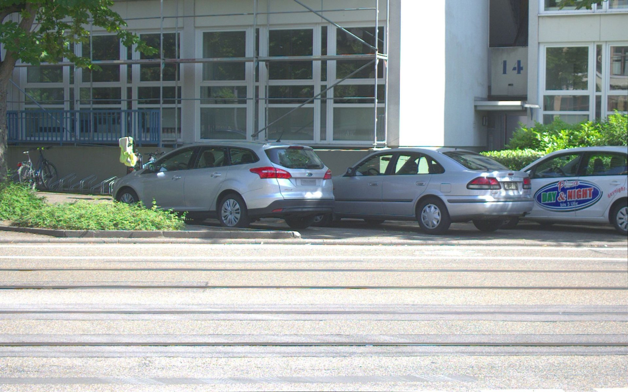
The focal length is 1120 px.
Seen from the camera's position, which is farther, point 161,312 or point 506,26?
point 506,26

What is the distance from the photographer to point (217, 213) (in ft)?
61.1

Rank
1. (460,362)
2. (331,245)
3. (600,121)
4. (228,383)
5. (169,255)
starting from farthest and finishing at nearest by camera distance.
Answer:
1. (600,121)
2. (331,245)
3. (169,255)
4. (460,362)
5. (228,383)

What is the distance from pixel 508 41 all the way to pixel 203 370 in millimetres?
31177

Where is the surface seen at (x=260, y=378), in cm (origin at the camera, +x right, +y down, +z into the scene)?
(-33, 120, 726)

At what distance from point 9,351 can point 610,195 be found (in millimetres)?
12724

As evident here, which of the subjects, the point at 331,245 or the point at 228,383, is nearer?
the point at 228,383

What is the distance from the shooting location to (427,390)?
23.1 feet

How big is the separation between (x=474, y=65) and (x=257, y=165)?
1431 centimetres

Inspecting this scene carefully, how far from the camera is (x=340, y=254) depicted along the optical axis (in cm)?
1494

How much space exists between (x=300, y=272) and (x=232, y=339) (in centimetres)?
420

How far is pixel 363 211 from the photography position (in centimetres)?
1940

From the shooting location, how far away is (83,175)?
91.7ft

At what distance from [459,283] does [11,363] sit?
5.48m

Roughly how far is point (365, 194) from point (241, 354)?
37.8 ft

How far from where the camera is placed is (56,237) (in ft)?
54.3

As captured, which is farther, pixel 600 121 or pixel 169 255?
pixel 600 121

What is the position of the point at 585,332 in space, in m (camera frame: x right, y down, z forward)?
(2.20, 1.13, 9.02)

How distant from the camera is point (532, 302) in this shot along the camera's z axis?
1048cm

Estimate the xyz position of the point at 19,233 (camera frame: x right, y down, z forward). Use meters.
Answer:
(-4.46, 0.63, 17.07)

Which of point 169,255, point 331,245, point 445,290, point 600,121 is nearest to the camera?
point 445,290

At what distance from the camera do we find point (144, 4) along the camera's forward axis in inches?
1140

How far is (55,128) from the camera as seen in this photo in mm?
28346
